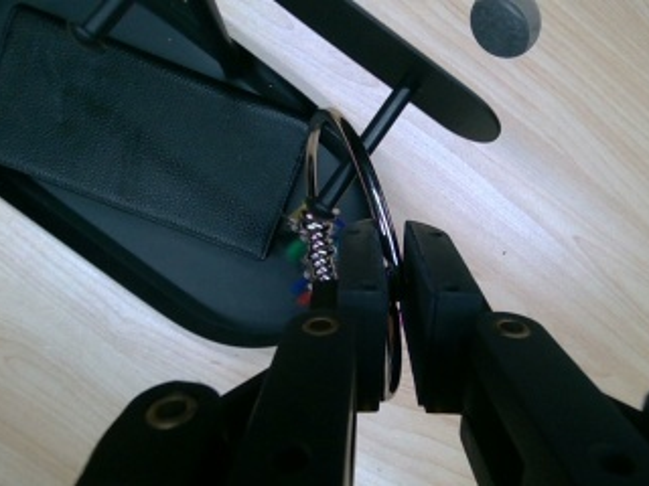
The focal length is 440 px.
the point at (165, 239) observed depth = 29 cm
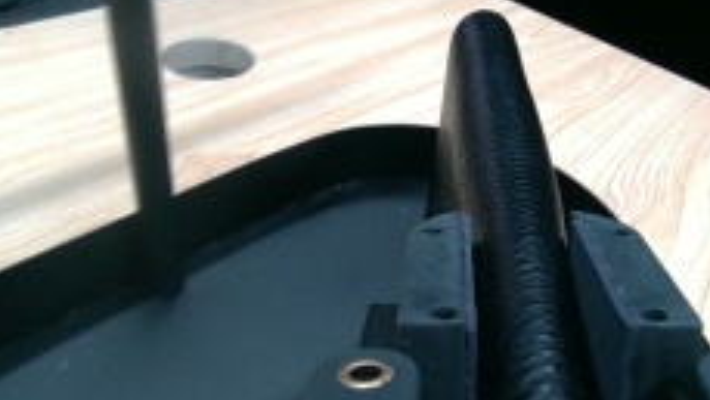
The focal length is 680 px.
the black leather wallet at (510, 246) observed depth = 11 cm
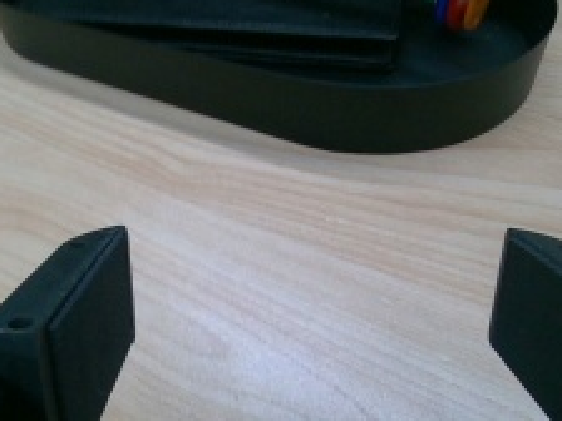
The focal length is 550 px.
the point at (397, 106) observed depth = 20 cm
